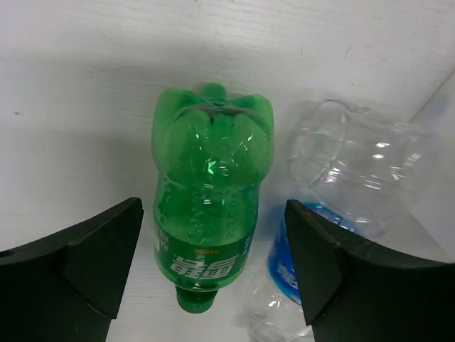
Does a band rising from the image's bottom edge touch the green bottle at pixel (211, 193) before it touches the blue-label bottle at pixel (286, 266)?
no
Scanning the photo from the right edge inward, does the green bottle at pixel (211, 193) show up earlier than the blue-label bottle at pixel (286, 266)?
no
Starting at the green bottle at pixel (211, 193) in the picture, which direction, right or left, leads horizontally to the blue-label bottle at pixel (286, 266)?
right
